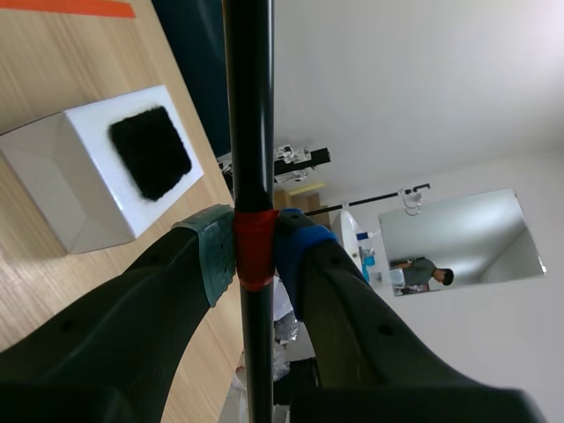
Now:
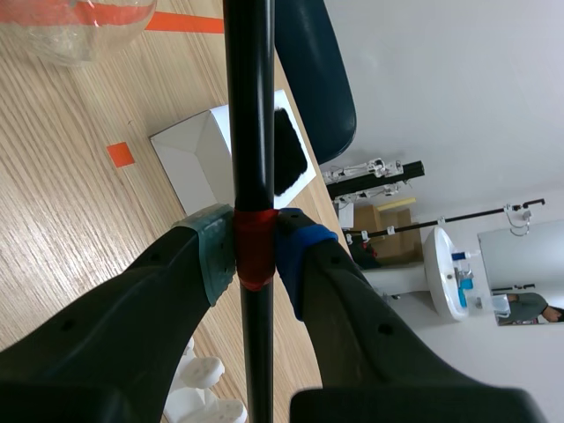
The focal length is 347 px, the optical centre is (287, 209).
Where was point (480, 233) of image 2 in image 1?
[380, 214]
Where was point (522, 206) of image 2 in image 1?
[412, 190]
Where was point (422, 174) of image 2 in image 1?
[328, 160]
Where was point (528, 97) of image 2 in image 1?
[417, 91]
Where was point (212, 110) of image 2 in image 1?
[69, 111]
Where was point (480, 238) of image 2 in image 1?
[381, 218]
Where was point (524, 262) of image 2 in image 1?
[416, 238]
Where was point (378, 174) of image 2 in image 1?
[287, 161]
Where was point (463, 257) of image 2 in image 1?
[366, 237]
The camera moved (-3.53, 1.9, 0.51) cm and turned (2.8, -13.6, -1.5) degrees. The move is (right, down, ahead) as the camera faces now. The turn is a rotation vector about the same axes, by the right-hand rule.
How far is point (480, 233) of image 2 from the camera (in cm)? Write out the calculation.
Match in image 1: (380, 214)
Lens distortion: small
Without the rotation = (380, 214) rotated by (-2.8, 13.6, 1.5) degrees = (476, 236)
Parallax in x = 476 - 480 = -4 px, too small to triangulate
Depth ~ 228.7 cm
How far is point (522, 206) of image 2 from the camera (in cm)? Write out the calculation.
Match in image 1: (412, 190)
Lens distortion: small
Without the rotation = (412, 190) rotated by (-2.8, 13.6, 1.5) degrees = (516, 211)
Parallax in x = 516 - 522 = -6 px, too small to triangulate
Depth ~ 157.8 cm
